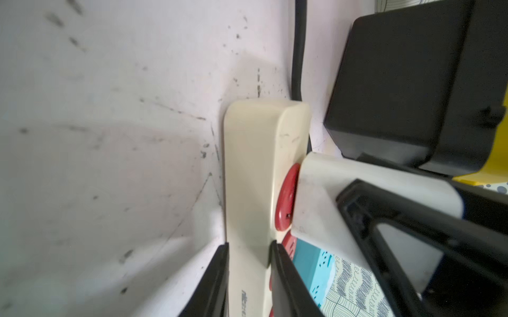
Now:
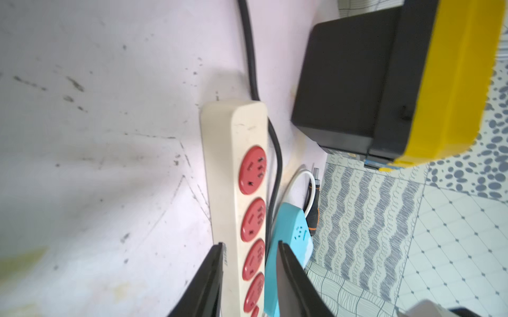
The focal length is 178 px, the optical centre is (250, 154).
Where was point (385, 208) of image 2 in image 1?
hidden
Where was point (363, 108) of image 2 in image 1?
[421, 111]
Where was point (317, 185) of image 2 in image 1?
hidden
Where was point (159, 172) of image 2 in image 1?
[182, 164]
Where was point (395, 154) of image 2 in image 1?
[463, 170]
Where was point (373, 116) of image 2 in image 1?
[436, 121]
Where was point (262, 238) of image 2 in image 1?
hidden
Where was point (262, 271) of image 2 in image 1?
hidden
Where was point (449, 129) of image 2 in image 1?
out of view
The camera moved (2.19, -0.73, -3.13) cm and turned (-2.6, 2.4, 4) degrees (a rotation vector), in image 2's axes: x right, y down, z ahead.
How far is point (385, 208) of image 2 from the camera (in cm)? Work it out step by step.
Same point in image 1: hidden, so can't triangulate
Estimated depth ≈ 55.2 cm
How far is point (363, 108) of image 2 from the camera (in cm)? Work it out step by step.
Same point in image 1: (421, 111)
Lens distortion: small
Corrected for the turn = (421, 111) rotated by (2.6, -2.4, -4) degrees = (406, 93)
Parallax in x = 406 − 363 = 43 px
Pixels from centre = 406 − 250 = 156 px
Depth = (focal length × move right − pixels from centre × move ahead) / parallax = (178 × 2.19 − 156 × (-3.13)) / 43 = (389.82 − (-488.28)) / 43 = 878.1 / 43 = 20.4 cm
